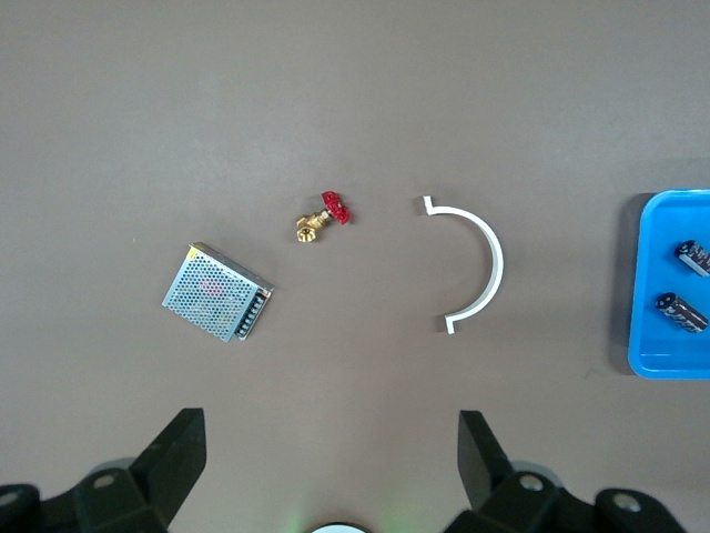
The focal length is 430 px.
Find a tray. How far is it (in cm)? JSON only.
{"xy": [663, 352], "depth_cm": 62.5}
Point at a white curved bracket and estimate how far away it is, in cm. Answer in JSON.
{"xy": [496, 272], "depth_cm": 60.0}
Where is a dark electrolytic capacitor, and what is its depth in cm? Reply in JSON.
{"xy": [669, 302], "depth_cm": 59.5}
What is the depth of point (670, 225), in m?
0.594
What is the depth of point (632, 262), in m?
0.609
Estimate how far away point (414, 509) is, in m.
0.694
